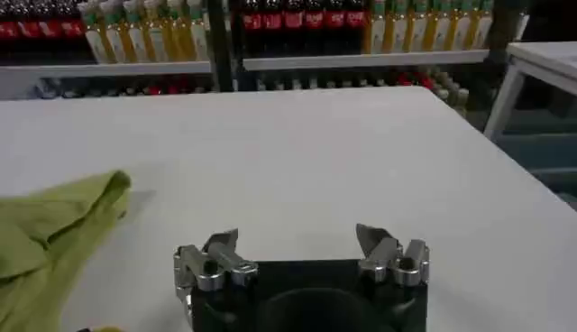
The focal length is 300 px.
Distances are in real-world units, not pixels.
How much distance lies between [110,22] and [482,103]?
142.0cm

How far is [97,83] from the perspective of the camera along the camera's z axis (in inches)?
51.14

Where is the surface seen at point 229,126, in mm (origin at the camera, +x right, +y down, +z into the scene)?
(-106, -76, 506)

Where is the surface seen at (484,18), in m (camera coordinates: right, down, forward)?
(0.665, -0.528, 1.019)

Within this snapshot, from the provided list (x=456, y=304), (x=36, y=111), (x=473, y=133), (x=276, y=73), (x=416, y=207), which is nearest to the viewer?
(x=456, y=304)

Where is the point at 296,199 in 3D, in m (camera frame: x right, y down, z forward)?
(0.005, 0.033, 0.351)

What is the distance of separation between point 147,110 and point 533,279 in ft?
2.012

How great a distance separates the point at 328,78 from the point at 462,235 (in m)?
1.092

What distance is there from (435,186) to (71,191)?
1.425 ft

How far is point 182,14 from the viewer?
3.359ft

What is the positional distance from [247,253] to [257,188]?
102mm

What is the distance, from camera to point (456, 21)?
1.024 metres

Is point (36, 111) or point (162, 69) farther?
point (162, 69)

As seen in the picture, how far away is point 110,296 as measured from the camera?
25.2cm

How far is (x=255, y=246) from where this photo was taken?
0.294m

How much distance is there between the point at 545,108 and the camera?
2.007 metres

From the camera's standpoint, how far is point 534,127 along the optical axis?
6.427ft

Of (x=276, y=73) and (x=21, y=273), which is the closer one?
(x=21, y=273)

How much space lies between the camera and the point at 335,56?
106.5 centimetres

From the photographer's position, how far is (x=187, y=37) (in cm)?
105.0

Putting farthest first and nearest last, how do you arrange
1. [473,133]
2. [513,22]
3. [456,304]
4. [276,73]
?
[276,73]
[513,22]
[473,133]
[456,304]

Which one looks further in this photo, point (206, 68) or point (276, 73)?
point (276, 73)

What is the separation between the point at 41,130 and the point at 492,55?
4.309 ft
